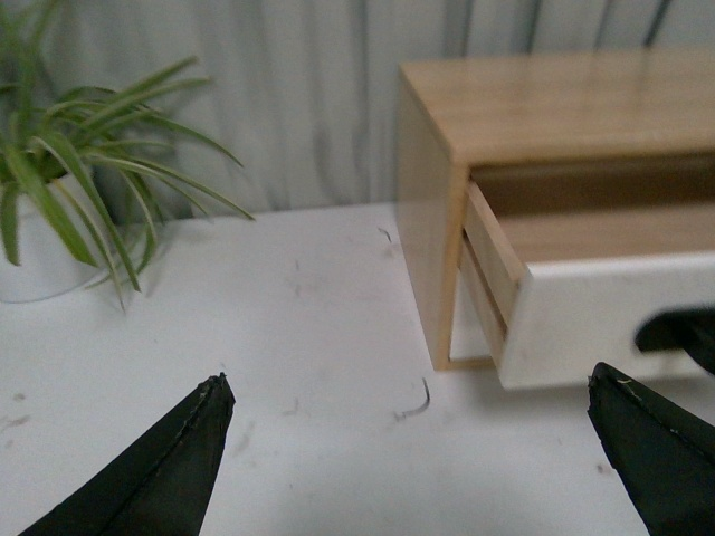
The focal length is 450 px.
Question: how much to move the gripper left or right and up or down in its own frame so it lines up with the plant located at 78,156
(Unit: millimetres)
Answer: left by 274 millimetres, then down by 44 millimetres

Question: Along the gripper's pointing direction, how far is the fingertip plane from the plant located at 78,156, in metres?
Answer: 0.34 metres

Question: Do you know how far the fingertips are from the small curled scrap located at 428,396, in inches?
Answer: 11 inches

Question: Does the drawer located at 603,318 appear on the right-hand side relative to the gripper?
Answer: yes

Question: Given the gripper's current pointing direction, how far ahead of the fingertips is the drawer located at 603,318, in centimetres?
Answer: 9 centimetres

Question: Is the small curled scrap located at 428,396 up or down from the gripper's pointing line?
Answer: down

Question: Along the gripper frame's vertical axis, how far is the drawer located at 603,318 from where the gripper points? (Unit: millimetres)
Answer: down by 54 millimetres

